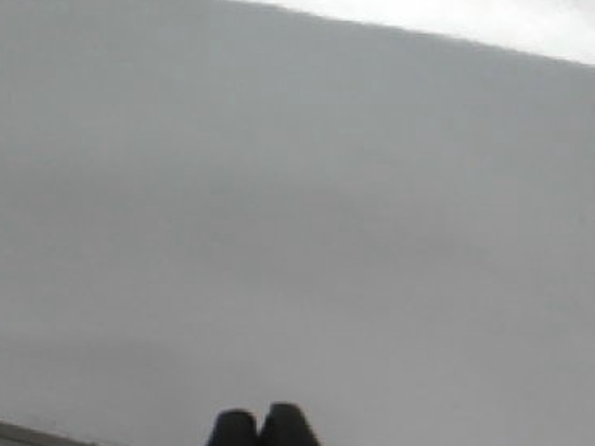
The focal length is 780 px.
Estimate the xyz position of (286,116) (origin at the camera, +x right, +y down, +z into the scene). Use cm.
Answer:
(-0.3, -2.4, 17.8)

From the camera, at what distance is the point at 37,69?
0.574ft

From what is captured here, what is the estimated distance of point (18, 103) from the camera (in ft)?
0.570

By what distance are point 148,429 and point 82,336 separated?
25mm

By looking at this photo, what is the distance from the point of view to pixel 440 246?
179 mm

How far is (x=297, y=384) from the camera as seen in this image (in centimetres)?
17.3

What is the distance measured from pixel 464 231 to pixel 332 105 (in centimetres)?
4.1

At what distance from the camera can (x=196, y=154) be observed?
17.6 centimetres

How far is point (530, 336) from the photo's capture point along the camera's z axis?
178mm

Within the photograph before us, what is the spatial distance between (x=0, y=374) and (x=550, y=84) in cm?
13.8

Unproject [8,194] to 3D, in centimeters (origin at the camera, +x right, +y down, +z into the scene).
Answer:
(-6.4, -0.6, 17.3)

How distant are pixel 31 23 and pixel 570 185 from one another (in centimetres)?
12.6

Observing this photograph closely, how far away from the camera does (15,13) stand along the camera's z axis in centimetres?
17.5

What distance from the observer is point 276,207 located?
0.176m

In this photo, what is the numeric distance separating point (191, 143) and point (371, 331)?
0.058 meters

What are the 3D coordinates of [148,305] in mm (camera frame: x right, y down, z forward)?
(-33, 18, 174)

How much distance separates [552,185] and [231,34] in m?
0.080

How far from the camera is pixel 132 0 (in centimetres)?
17.7
